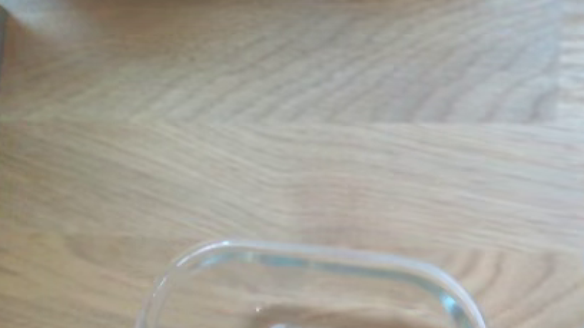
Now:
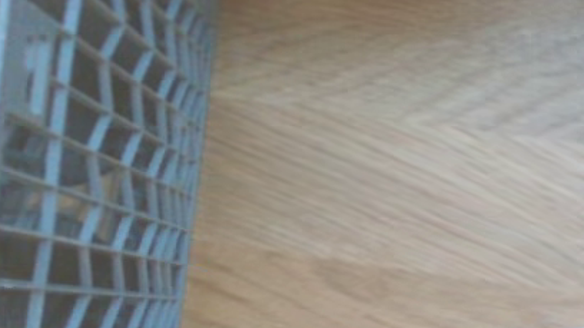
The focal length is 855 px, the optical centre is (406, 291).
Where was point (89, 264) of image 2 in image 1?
out of view
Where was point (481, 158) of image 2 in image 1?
[183, 143]
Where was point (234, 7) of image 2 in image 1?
[11, 54]
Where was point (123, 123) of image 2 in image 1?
out of view
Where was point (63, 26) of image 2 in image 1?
out of view
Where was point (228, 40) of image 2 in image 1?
[7, 78]
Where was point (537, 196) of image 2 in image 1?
[225, 168]
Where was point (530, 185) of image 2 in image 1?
[219, 160]
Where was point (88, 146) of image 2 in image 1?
out of view
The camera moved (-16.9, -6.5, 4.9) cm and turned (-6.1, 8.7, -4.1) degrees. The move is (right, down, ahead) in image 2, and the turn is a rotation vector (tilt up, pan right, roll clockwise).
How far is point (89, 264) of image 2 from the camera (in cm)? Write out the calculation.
In image 1: out of view, so can't triangulate
Depth by eye ≈ 22.6 cm
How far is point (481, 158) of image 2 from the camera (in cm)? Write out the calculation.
In image 1: (183, 143)
Lens distortion: small
With the camera's turn undone = (183, 143) rotated by (6.1, -8.7, 4.1) degrees = (45, 14)
Parallax in x = 45 − 481 = -436 px
Pixels from centre = 45 − 406 = -361 px
Depth = (focal length × move right − pixels from centre × move ahead) / parallax = (855 × (-16.9) − (-361) × 4.9) / (-436) = (-14449.5 − (-1768.9)) / (-436) = -12680.6 / (-436) = 29.1 cm
